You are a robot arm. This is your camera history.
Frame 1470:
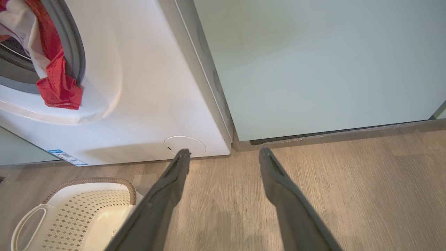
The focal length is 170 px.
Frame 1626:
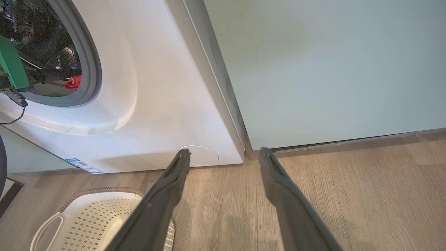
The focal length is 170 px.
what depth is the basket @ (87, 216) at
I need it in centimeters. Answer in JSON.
{"result_cm": 45.5}
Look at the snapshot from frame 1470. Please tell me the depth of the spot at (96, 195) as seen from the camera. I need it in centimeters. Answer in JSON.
{"result_cm": 44.7}
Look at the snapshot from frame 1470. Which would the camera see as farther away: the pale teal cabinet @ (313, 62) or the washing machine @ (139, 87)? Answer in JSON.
{"result": "washing machine"}
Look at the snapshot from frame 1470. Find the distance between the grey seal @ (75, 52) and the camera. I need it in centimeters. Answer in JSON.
{"result_cm": 26.6}
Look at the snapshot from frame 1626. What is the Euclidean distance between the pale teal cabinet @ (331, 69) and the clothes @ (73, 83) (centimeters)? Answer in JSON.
{"result_cm": 47.9}
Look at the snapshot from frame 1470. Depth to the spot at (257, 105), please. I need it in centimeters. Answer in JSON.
{"result_cm": 32.6}
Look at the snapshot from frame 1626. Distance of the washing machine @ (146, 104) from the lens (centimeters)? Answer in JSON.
{"result_cm": 31.4}
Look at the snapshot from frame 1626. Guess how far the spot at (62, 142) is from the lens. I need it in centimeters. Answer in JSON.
{"result_cm": 46.8}
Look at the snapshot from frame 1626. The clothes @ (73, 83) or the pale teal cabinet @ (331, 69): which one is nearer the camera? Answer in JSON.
{"result": "pale teal cabinet"}
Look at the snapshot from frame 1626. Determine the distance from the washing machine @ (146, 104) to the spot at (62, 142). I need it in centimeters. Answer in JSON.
{"result_cm": 36.6}
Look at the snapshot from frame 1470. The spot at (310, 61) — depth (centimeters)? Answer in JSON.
{"result_cm": 25.0}
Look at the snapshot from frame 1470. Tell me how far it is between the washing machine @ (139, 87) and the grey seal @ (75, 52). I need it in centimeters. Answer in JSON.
{"result_cm": 11.3}
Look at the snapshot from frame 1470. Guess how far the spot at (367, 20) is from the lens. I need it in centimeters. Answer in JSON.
{"result_cm": 20.2}
